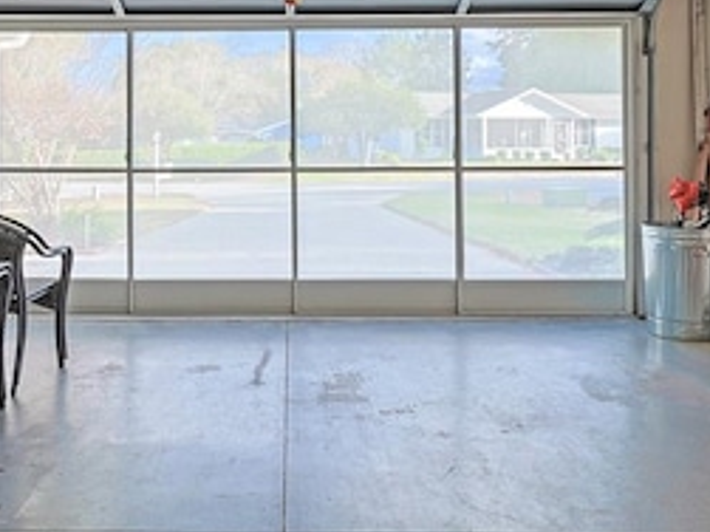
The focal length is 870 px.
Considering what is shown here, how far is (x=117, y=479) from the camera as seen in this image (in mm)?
3478

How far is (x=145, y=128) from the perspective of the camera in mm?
6544

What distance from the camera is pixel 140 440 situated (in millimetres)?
3932

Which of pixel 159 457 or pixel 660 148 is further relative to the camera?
pixel 660 148

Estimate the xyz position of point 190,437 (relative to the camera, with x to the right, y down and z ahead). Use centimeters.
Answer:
(-74, 74, 398)

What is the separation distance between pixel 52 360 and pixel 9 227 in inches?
36.7

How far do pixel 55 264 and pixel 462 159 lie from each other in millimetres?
3282

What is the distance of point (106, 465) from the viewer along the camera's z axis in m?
3.62

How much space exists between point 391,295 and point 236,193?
142cm

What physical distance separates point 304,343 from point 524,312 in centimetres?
188

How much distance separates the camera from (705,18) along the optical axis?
251 inches

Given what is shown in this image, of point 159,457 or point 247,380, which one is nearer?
point 159,457

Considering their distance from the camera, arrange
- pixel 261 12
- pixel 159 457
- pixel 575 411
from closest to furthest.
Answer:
pixel 159 457 → pixel 575 411 → pixel 261 12

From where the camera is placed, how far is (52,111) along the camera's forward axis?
6510 millimetres

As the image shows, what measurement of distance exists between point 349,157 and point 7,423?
3.37 meters

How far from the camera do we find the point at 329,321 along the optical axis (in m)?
6.52

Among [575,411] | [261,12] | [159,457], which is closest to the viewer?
[159,457]

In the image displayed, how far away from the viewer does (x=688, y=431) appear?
4165 mm

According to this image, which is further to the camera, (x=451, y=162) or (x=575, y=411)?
(x=451, y=162)

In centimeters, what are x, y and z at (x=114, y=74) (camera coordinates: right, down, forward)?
(-187, -148, 647)

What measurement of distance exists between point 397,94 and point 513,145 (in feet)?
3.19

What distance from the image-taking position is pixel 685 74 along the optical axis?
6.55m

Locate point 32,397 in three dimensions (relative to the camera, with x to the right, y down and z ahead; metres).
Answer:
(-1.66, 0.65, 4.52)
